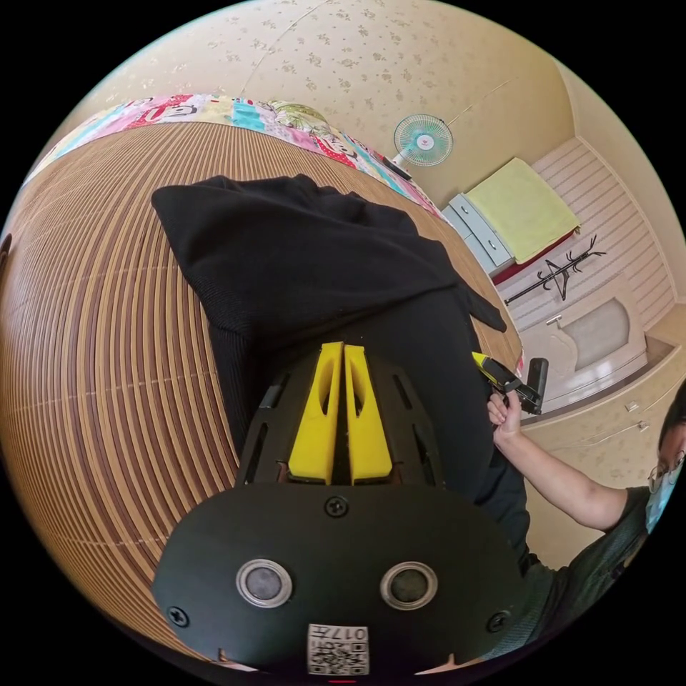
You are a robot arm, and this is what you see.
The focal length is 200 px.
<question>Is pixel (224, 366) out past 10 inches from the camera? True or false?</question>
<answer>False</answer>
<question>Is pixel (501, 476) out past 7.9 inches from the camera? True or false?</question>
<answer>True</answer>
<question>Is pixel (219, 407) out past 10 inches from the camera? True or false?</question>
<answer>False</answer>
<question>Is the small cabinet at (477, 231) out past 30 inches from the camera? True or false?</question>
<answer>True</answer>
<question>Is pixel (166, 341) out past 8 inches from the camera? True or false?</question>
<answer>False</answer>
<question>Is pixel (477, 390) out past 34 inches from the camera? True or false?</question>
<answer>False</answer>
